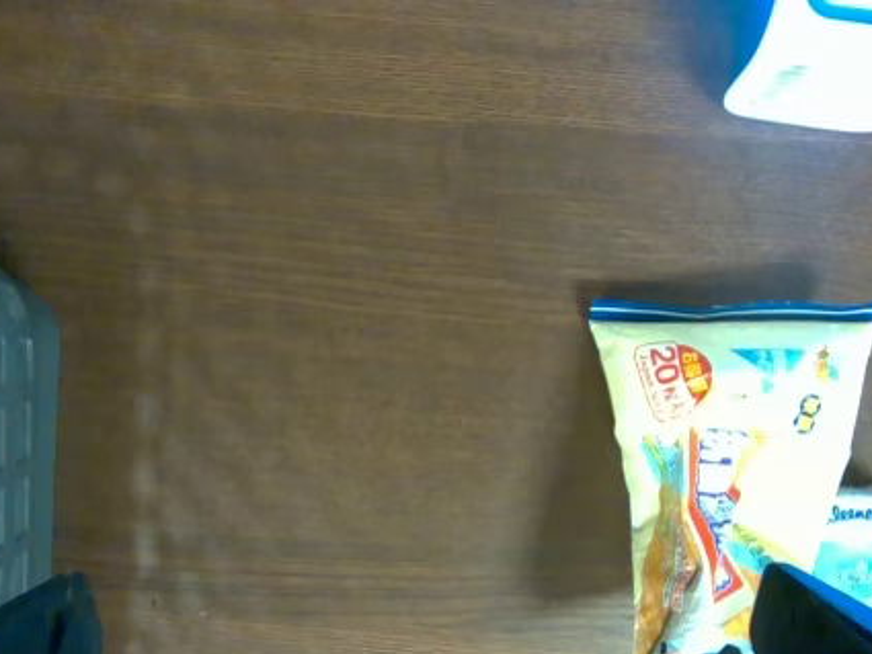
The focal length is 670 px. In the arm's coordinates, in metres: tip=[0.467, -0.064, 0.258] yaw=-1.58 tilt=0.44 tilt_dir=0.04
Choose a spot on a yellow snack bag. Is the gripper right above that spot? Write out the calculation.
Yellow snack bag: pixel (731, 378)
Going straight down, the gripper lands at: (443, 423)
Error right in the picture ≈ 0.139 m
Error up in the picture ≈ 0.027 m
Picture right, in the arm's axes = (cos(yaw), sin(yaw)) = (cos(-1.58), sin(-1.58)) = (-0.009, -1.000)
Picture up, in the arm's axes = (-sin(yaw), cos(yaw)) = (1.000, -0.009)
Move = error right × picture right + error up × picture up = 0.139 × (-0.009, -1.000) + 0.027 × (1.000, -0.009) = (0.026, -0.139) m
Goal = tip + move = (0.467, -0.064) + (0.026, -0.139) = (0.493, -0.203) m
Length of the move = √(0.026² + (-0.139)²) = 0.141 m
Lined up (within 0.02 m)? 0.141 ≥ 0.02, so no
